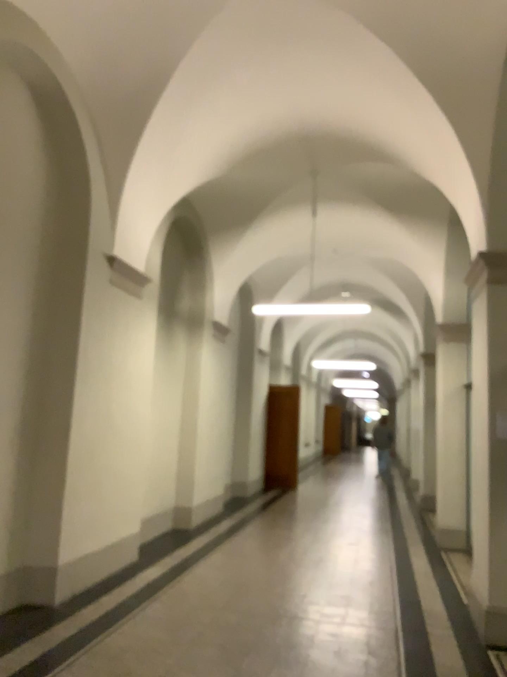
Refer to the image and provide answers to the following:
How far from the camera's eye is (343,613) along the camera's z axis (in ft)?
15.5

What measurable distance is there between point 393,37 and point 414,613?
462cm

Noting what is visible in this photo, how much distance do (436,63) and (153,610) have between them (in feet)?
15.9

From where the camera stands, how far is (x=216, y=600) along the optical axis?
4.91 m

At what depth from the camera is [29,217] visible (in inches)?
187

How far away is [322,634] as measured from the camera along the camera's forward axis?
14.2ft

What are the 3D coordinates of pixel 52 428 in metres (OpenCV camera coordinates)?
(-1.69, 0.77, 4.83)

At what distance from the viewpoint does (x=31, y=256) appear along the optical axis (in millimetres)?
4801

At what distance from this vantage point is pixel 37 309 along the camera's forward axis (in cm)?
493

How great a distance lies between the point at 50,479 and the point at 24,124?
9.45ft

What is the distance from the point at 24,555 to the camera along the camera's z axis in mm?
4590

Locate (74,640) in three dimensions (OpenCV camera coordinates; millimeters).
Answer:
(-1243, 2084, 3967)

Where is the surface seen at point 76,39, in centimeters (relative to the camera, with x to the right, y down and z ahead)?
(-139, -231, 450)

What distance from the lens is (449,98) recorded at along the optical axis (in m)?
4.66

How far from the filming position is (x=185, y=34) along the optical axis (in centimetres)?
489
